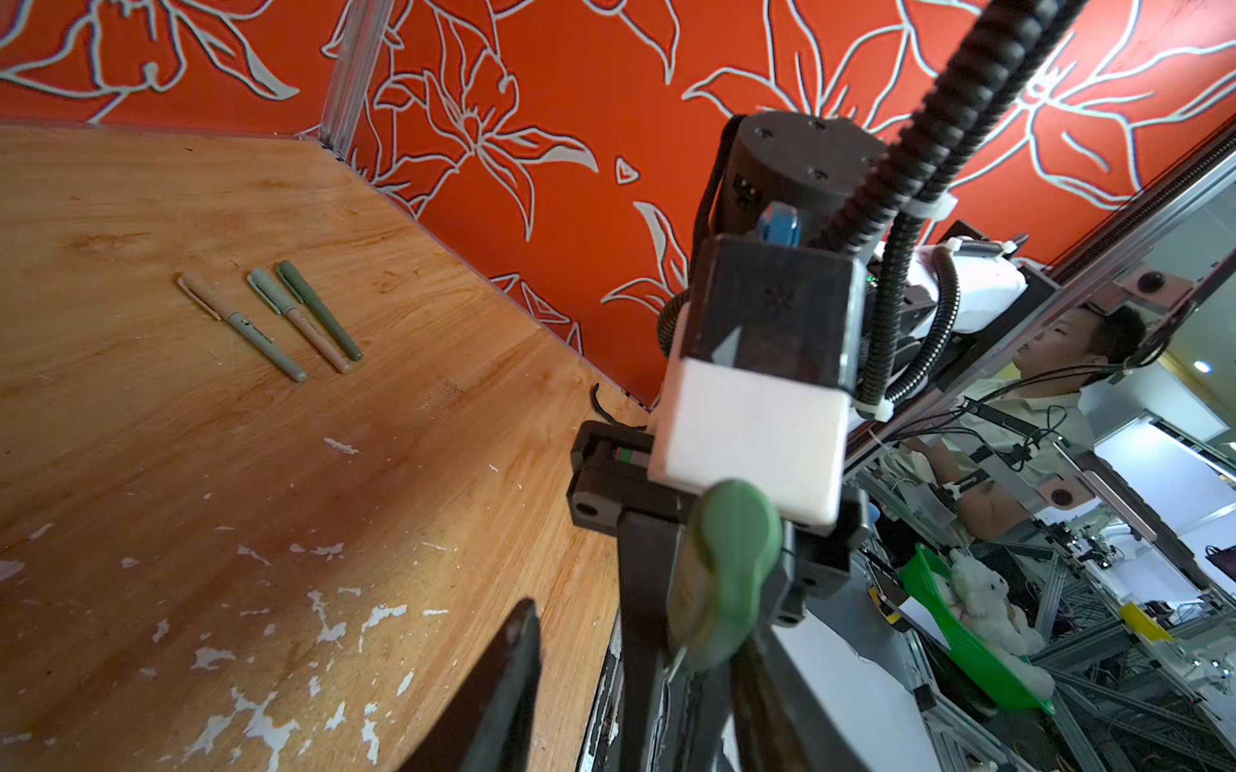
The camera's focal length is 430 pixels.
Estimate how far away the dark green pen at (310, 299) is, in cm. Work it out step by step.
Physical span ≈ 13.3 cm
Endpoints: (280, 262), (358, 360)
Apparent span = √((358 − 280)² + (360 − 262)²) = 125 px
Depth = focal length × physical span / apparent span = 430 × 13.3 / 125 = 45.8 cm
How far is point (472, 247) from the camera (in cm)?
77.8
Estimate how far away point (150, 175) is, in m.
0.446
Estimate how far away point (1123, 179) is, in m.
0.542
